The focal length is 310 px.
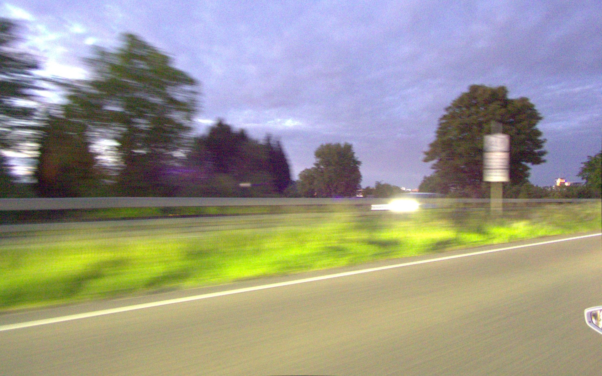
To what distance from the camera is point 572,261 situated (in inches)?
266

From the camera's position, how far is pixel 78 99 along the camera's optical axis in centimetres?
1481

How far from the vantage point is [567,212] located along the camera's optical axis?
15.2 metres

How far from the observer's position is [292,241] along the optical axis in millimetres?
6984

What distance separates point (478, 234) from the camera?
9.62 metres

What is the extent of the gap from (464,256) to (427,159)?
33.2m

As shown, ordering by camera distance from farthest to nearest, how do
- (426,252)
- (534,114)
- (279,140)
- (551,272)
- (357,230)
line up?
1. (534,114)
2. (279,140)
3. (357,230)
4. (426,252)
5. (551,272)

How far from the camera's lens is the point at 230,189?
821 inches

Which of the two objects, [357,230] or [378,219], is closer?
[357,230]

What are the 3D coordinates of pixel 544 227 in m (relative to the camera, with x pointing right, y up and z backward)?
(8.51, -1.27, -10.91)

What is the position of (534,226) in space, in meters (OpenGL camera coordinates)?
(7.88, -1.19, -10.52)

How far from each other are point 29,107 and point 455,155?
120 ft

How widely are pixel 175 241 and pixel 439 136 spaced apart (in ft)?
122

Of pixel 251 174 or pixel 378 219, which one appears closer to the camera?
pixel 378 219

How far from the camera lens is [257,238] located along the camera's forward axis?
23.7 ft

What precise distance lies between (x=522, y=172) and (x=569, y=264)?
117 feet

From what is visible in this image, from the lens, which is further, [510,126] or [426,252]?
[510,126]

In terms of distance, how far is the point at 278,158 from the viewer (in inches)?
1191

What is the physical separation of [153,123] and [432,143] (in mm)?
30776

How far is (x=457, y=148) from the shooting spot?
34.5m

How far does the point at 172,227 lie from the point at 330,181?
69.2 metres

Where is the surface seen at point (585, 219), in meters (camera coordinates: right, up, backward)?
(12.86, -1.26, -14.05)

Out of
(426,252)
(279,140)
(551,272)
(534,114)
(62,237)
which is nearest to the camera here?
(62,237)
